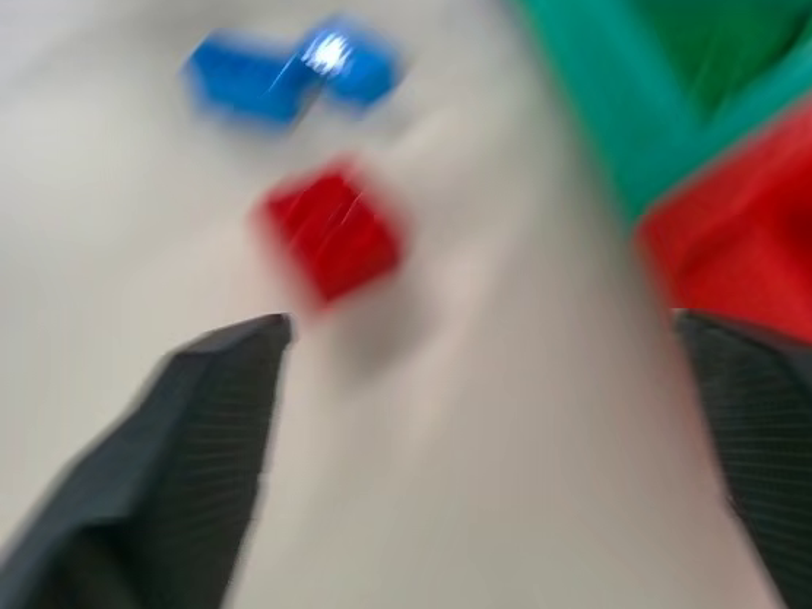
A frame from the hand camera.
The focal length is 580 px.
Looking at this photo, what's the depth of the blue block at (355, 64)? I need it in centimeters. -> 19.2 cm.
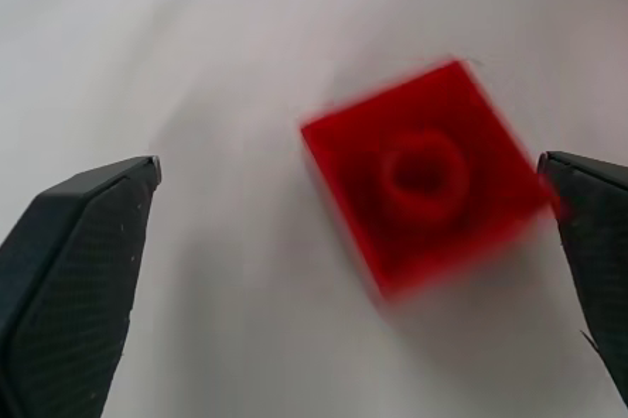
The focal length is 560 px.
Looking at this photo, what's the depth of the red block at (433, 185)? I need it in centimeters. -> 10.5 cm.
